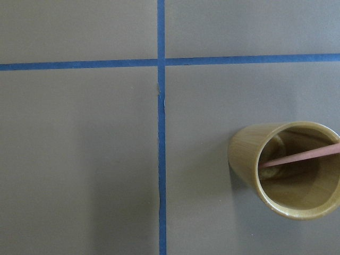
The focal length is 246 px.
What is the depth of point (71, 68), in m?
0.351
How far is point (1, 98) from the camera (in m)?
0.357
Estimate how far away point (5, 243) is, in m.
0.359
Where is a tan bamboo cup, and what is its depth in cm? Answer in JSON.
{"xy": [241, 154], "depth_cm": 25.8}
